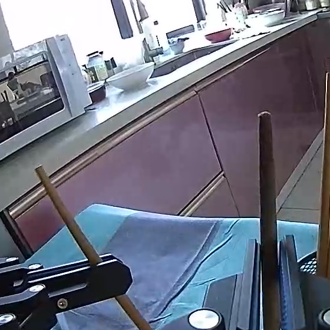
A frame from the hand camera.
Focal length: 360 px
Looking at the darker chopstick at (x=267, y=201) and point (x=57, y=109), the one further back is point (x=57, y=109).
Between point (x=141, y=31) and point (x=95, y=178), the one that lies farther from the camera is point (x=141, y=31).
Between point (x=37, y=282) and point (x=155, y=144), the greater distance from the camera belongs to point (x=155, y=144).
